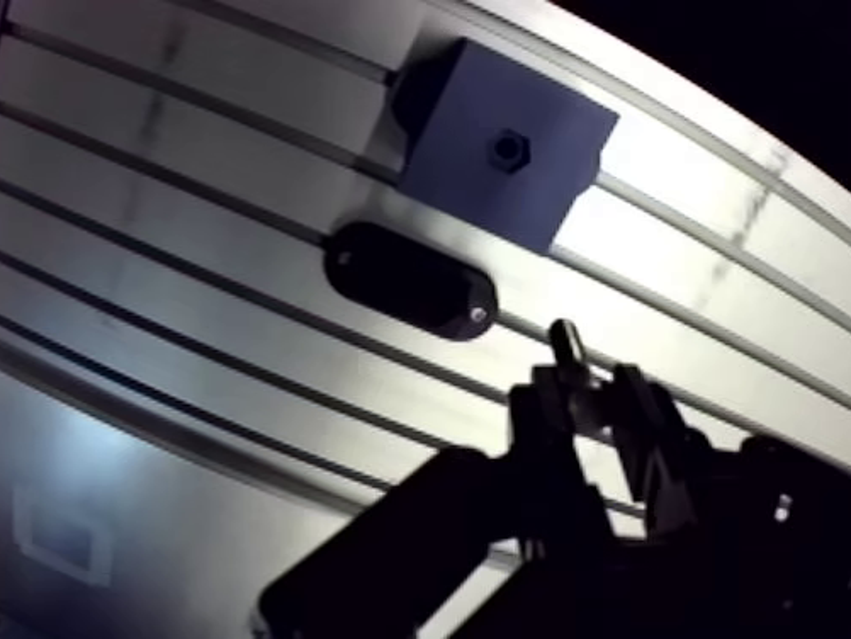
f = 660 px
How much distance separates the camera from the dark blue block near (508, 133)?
27.6 centimeters
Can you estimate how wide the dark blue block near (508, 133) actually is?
7.2 centimeters
